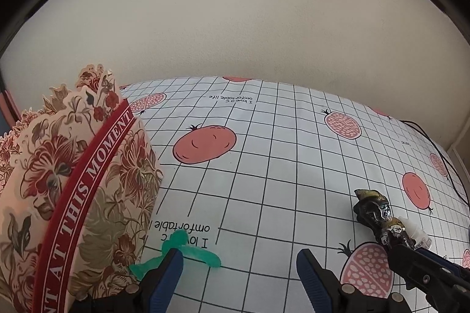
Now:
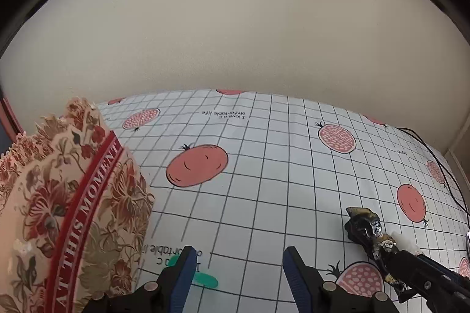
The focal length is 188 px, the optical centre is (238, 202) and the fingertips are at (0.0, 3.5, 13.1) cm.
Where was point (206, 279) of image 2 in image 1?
[211, 259]
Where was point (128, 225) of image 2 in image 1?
[135, 197]
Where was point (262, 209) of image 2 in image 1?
[272, 186]
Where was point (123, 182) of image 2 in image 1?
[134, 152]
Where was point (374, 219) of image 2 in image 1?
[383, 202]
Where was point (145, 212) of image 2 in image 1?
[152, 188]
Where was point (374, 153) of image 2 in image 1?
[379, 141]
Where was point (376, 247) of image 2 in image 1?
[384, 232]
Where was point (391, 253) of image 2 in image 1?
[399, 239]
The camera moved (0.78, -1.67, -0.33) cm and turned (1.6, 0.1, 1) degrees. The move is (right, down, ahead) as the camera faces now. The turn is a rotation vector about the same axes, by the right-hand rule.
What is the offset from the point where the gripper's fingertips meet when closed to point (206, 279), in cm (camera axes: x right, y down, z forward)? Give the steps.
Same point in image 1: (211, 259)
Lens distortion: too large to triangulate
Depth by eye ≈ 13.9 cm
Right of the camera ≈ -2.6 cm
Down from the camera ≈ 6.1 cm
Offset = (right, down, depth) - fingertips = (-2.6, 6.1, 13.9) - (0.0, 3.5, 13.1) = (-2.6, 2.6, 0.8) cm
Between the fingers? no
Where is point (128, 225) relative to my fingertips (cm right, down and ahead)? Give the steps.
Same point in image 1: (135, 197)
Lens distortion: too large to triangulate
Depth by eye ≈ 12.6 cm
Right of the camera ≈ -8.5 cm
Down from the camera ≈ 1.7 cm
Offset = (right, down, depth) - fingertips = (-8.5, 1.7, 12.6) - (0.0, 3.5, 13.1) = (-8.5, -1.8, -0.5) cm
Between the fingers? no
